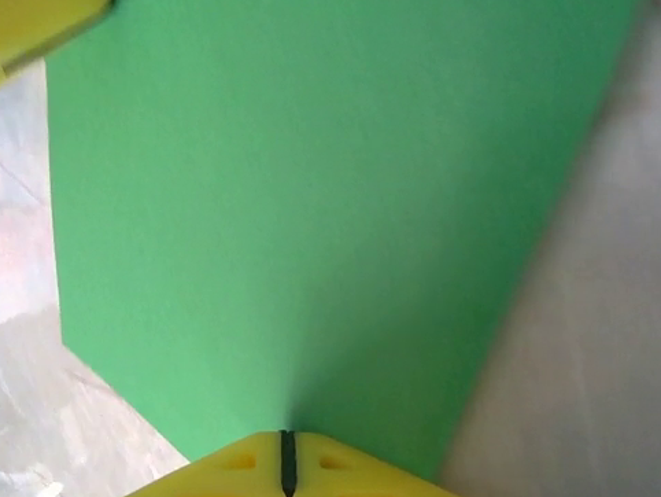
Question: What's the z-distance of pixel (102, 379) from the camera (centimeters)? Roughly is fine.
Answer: 13 cm

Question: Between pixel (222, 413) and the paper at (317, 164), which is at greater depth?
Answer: pixel (222, 413)

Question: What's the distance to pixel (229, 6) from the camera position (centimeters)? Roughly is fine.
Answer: 7 cm

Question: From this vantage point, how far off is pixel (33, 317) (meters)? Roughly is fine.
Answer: 0.14 m

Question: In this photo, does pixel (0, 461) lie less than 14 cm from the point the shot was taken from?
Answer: no

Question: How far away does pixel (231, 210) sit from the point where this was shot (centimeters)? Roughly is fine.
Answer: 8 cm

